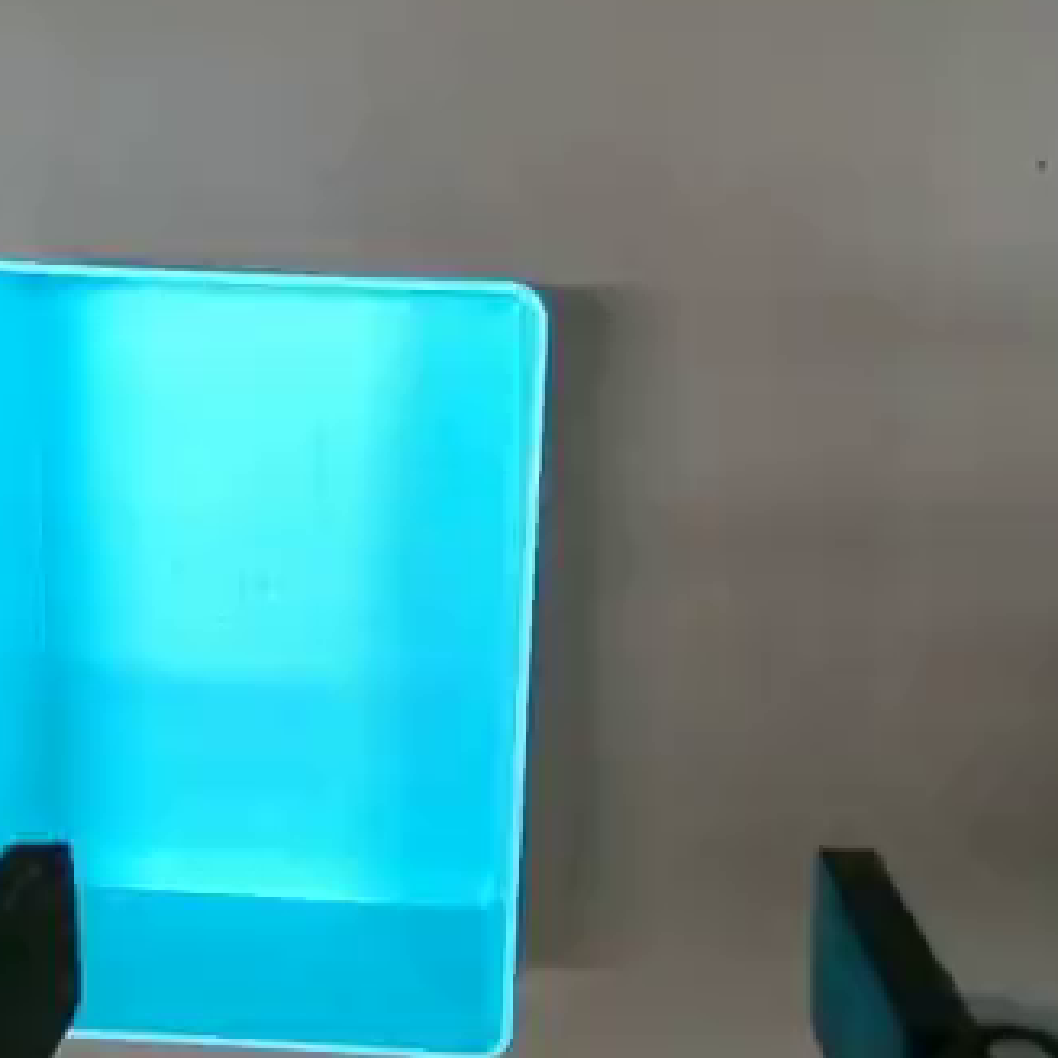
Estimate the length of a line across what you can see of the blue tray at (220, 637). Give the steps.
Physical size: about 33.7 cm
Opposite edges: (191, 1042), (223, 272)
Size in the image = sqrt((223 - 191)^2 + (1042 - 272)^2) = 771 px
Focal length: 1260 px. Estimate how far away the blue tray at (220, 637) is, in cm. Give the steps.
Depth = focal length * physical size / size in the image = 1260 * 33.7 / 771 = 55.1 cm
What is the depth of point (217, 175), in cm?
54.5
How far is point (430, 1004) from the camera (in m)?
0.555
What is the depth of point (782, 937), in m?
0.611
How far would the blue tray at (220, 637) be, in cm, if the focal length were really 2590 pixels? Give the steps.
Depth = focal length * physical size / size in the image = 2590 * 33.7 / 771 = 113.2 cm
